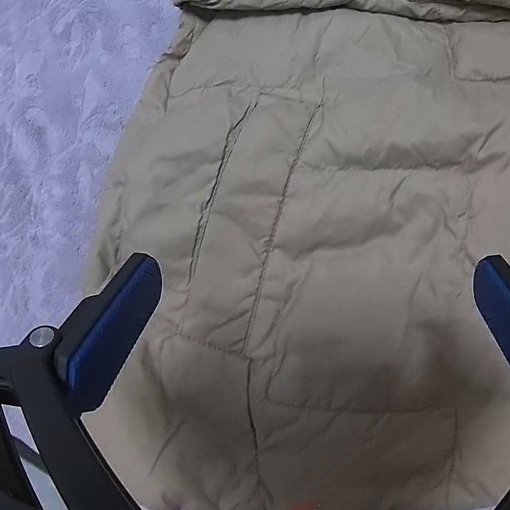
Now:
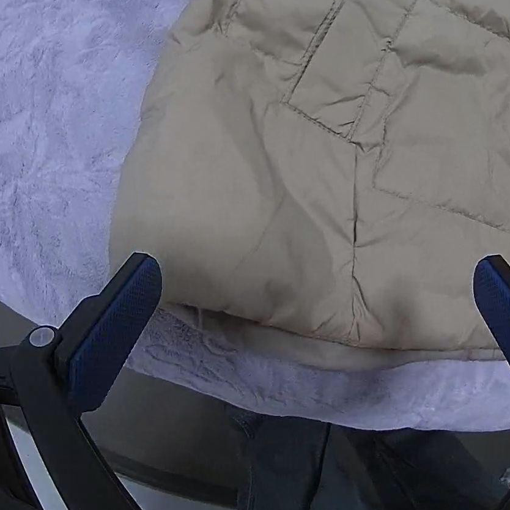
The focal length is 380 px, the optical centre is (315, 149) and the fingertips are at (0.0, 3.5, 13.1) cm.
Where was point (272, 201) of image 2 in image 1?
[164, 434]
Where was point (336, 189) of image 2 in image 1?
[231, 409]
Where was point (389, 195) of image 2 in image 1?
[284, 407]
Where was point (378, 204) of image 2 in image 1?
[272, 416]
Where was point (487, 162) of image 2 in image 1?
[404, 344]
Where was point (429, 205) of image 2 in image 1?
[327, 410]
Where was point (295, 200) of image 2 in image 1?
[191, 424]
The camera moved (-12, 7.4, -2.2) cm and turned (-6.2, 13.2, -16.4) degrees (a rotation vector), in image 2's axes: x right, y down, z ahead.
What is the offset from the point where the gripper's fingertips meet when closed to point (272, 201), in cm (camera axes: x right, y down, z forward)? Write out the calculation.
Match in image 1: (164, 434)
Lens distortion: too large to triangulate
Estimated depth ≈ 14.5 cm
Right of the camera = (x − centre x) × depth ÷ focal length = (272 − 315) × 14.5 ÷ 380 = -1.6 cm
Down from the camera = (y − centre y) × depth ÷ focal length = (201 − 149) × 14.5 ÷ 380 = 2.0 cm
From the fingertips = (right, down, depth) − fingertips = (-1.6, 2.0, 14.5) − (0.0, 3.5, 13.1) = (-1.6, -1.5, 1.4) cm
Would closing now pinch that exact spot? no
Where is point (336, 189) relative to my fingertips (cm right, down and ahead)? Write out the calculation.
Match in image 1: (231, 409)
Lens distortion: too large to triangulate
Estimated depth ≈ 17.4 cm
Right of the camera = (x − centre x) × depth ÷ focal length = (336 − 315) × 17.4 ÷ 380 = 1.0 cm
Down from the camera = (y − centre y) × depth ÷ focal length = (189 − 149) × 17.4 ÷ 380 = 1.8 cm
From the fingertips = (right, down, depth) − fingertips = (1.0, 1.8, 17.4) − (0.0, 3.5, 13.1) = (1.0, -1.7, 4.3) cm
Would closing now pinch that exact spot? no
